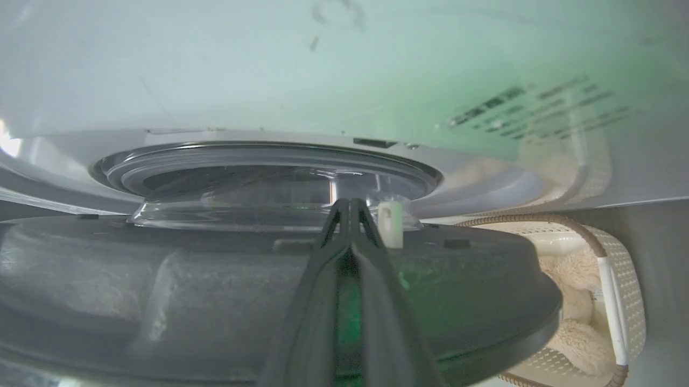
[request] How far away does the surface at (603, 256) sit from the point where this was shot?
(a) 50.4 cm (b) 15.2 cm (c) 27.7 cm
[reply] (c) 27.7 cm
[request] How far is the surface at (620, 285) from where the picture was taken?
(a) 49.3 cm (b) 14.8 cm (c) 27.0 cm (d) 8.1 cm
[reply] (c) 27.0 cm
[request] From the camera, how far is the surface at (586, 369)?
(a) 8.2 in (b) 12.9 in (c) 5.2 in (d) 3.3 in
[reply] (b) 12.9 in
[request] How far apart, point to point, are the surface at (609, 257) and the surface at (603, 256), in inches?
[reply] 0.5 in
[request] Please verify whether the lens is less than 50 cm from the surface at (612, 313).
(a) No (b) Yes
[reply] (b) Yes
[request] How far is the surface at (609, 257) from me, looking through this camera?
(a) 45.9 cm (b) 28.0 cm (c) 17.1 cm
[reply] (b) 28.0 cm
